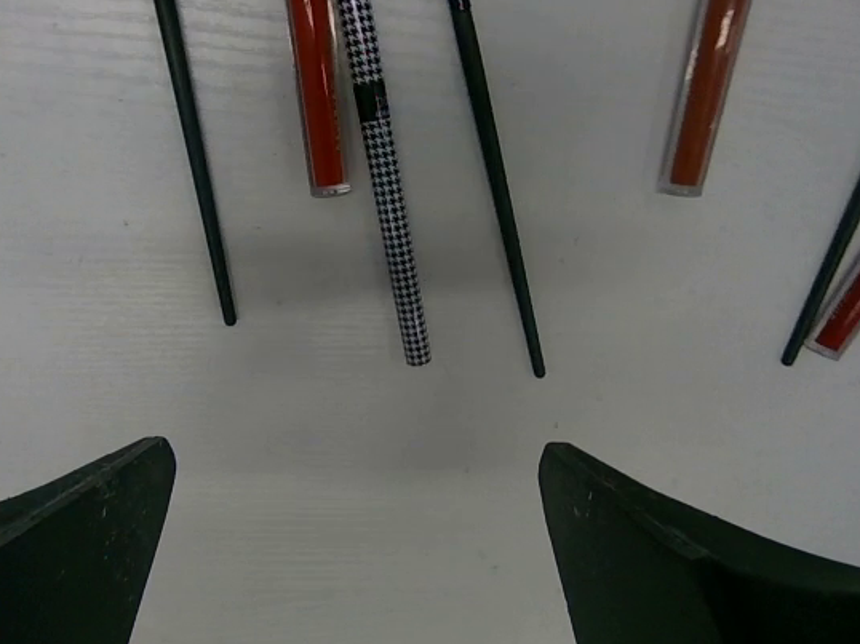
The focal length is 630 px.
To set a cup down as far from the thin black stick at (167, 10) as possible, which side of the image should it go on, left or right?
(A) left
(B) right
(B)
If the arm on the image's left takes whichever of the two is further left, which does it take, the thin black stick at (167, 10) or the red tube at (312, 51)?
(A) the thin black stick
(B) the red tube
(A)
